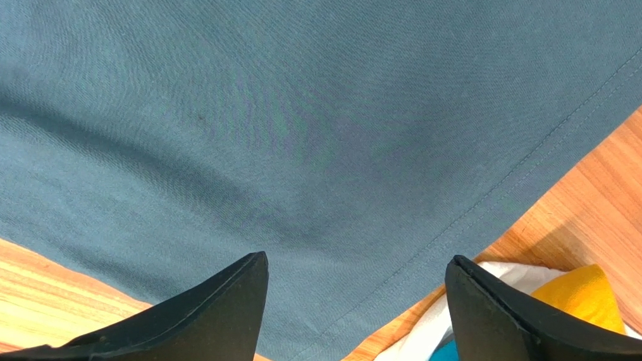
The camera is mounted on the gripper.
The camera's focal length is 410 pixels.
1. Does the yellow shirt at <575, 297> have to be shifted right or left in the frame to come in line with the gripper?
left
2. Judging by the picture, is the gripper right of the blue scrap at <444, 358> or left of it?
left
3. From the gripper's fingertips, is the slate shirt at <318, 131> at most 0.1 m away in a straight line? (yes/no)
Yes
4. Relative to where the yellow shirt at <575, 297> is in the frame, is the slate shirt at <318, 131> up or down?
up
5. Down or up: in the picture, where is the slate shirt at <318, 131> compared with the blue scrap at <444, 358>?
up
